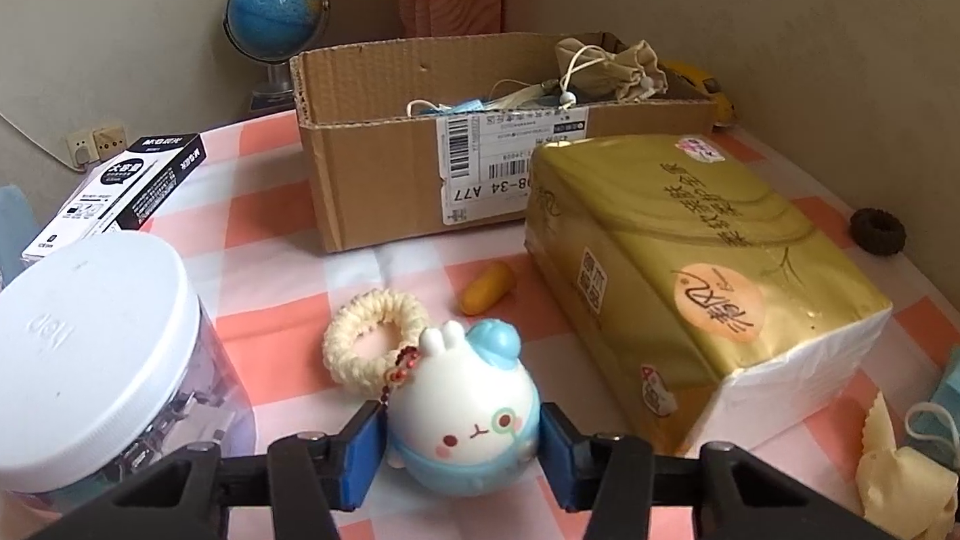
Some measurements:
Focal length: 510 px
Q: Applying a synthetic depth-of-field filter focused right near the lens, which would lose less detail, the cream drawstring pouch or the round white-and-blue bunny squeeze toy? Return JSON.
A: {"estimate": "the round white-and-blue bunny squeeze toy"}
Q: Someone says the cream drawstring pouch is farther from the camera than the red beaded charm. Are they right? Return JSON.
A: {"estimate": "yes"}
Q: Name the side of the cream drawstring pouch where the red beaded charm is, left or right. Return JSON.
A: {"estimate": "left"}
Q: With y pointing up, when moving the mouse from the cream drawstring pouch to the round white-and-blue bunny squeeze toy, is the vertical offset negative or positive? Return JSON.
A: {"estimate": "negative"}
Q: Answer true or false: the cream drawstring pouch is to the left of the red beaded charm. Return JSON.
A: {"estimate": "false"}
